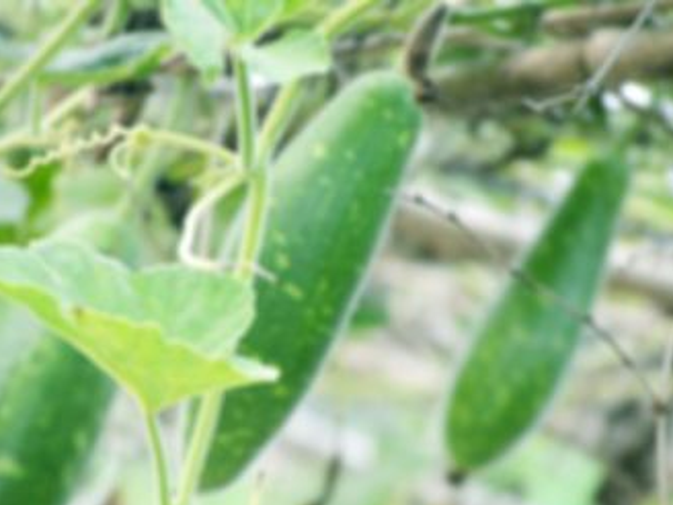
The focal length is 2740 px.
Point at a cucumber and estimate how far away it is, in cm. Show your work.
Location: (314, 253)
Edge pixels: (216, 487), (388, 72)
Size in pixels = √((388 − 216)² + (487 − 72)²) = 449 px
Physical size ≈ 23.8 cm
Depth = focal length × physical size ÷ size in pixels = 2740 × 23.8 ÷ 449 = 145.2 cm
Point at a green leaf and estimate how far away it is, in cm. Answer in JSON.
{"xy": [130, 315], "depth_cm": 117.1}
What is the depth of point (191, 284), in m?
1.160
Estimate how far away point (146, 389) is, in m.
1.194
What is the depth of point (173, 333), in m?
1.167
